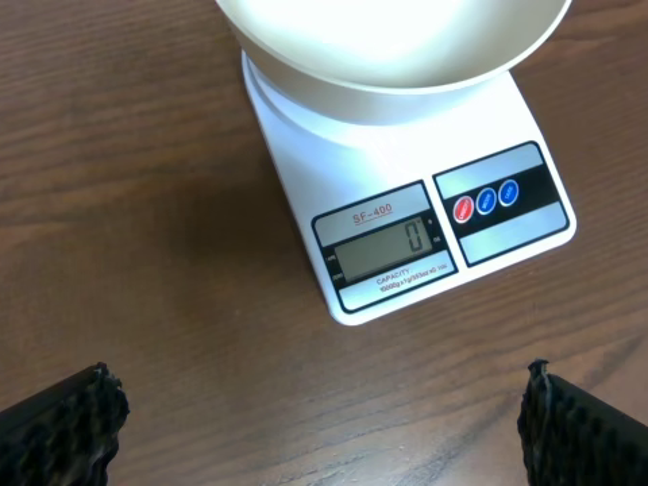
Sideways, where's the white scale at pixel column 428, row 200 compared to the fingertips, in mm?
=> 57mm right
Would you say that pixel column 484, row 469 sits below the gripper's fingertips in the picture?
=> Yes
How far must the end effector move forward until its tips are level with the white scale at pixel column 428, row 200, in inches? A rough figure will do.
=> 6in
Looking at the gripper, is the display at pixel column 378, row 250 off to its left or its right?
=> Right
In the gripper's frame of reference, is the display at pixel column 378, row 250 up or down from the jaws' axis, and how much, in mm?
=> 36mm down
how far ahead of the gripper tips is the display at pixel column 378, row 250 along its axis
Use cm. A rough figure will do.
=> 14cm
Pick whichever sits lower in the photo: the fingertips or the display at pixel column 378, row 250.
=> The fingertips
